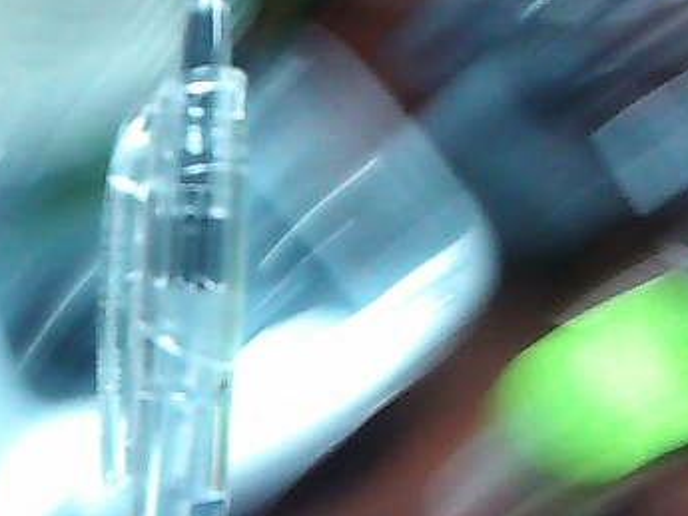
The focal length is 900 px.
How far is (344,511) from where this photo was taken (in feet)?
1.131

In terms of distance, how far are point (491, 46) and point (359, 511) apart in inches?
9.36

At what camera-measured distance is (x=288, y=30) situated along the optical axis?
435mm

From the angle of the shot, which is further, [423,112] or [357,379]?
[423,112]

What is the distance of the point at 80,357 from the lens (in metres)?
0.294

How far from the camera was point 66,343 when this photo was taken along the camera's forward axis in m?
0.297

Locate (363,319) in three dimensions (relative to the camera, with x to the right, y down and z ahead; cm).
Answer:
(0.7, 2.2, 32.8)

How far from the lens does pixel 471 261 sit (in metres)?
0.385

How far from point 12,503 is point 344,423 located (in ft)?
0.366

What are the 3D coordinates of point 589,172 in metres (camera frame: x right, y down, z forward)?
(0.111, -0.039, 0.431)

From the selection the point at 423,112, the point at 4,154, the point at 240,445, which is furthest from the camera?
the point at 423,112

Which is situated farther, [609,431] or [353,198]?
[353,198]

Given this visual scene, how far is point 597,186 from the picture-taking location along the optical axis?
1.408 feet

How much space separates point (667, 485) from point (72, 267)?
0.255 meters

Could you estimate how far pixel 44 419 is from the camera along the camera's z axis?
0.913 ft

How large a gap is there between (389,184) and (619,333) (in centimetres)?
11.3

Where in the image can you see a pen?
(176, 275)

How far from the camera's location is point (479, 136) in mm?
416
